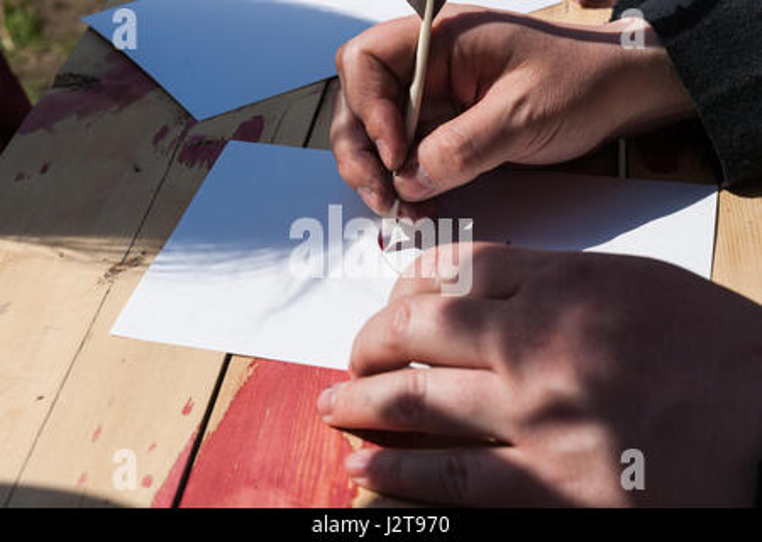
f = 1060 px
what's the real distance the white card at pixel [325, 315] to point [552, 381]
9.7 cm

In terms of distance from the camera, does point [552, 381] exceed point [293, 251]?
no

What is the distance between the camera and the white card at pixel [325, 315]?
40.2 cm

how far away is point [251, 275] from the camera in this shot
41.9 cm

